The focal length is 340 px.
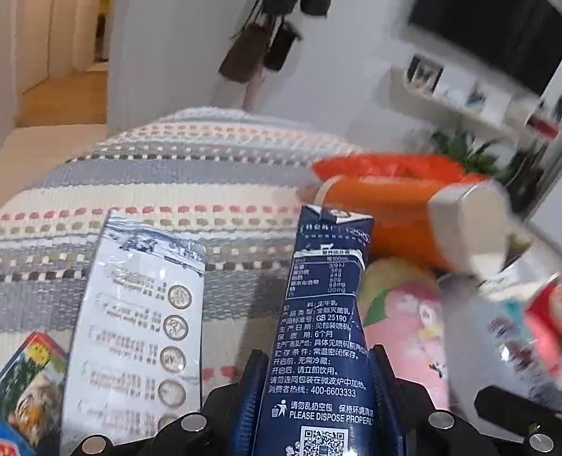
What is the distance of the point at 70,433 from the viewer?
0.329ft

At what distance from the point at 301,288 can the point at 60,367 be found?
123mm

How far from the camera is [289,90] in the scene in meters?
1.642

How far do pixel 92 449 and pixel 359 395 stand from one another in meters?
0.076

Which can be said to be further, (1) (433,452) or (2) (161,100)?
(2) (161,100)

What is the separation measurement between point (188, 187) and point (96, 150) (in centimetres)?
10.5

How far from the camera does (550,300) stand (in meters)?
0.217

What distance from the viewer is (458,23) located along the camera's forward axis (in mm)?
1347

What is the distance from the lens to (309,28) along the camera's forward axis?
142.4cm

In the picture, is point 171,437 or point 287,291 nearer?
point 171,437

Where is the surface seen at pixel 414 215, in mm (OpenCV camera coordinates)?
(66, -8, 161)

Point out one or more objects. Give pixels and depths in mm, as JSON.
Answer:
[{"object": "navy milk carton", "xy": [325, 351], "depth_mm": 101}]

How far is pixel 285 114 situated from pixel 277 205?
5.154ft

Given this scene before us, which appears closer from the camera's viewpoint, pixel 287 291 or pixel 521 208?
pixel 287 291

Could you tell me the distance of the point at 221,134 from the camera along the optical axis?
13.35 inches

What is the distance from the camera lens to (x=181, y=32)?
136.3 cm

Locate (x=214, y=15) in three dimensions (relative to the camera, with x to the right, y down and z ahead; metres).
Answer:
(-0.330, -0.990, 1.327)

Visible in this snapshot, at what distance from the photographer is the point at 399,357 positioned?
0.439 ft
